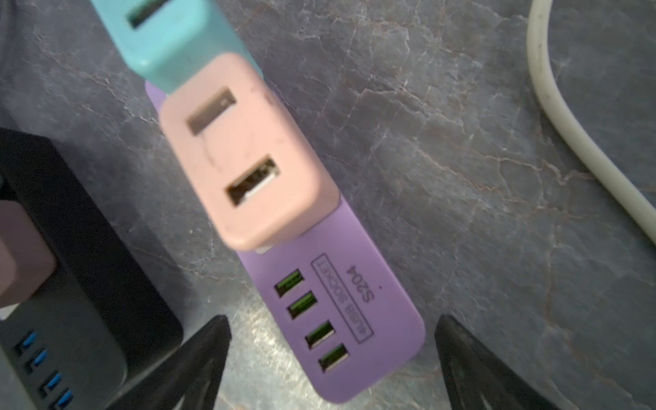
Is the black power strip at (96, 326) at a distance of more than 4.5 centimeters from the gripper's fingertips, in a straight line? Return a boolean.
True
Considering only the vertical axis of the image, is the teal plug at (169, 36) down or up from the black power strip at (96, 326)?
Up
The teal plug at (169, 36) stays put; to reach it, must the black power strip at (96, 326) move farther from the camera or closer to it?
Closer
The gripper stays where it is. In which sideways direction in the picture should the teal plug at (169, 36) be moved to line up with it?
Right
